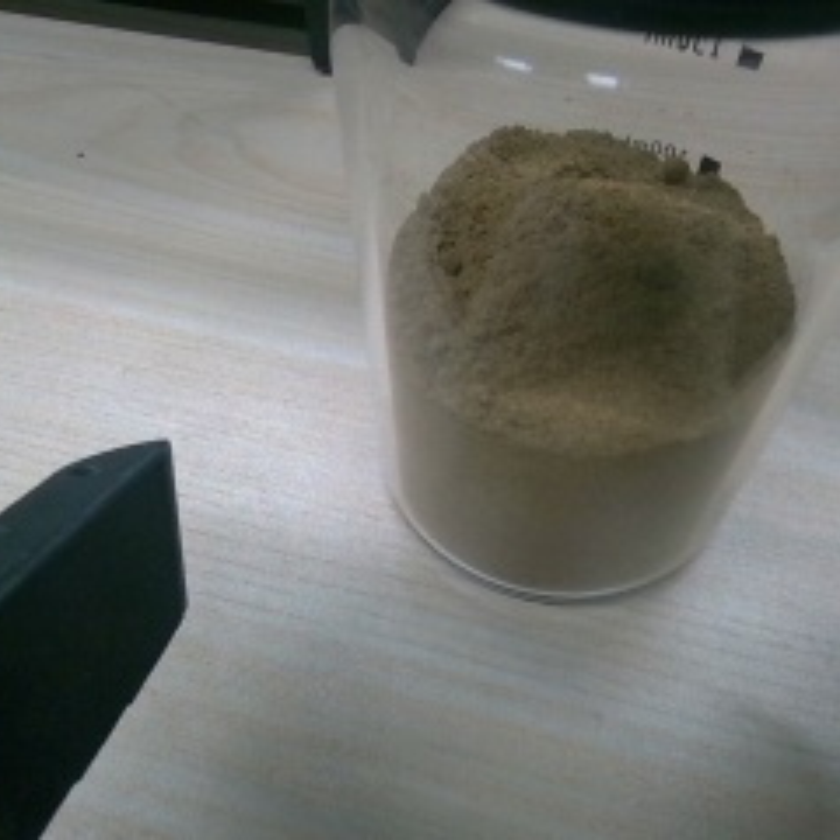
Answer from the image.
The estimated width of the brown powder @ column 593, row 299 is 2.3 in.
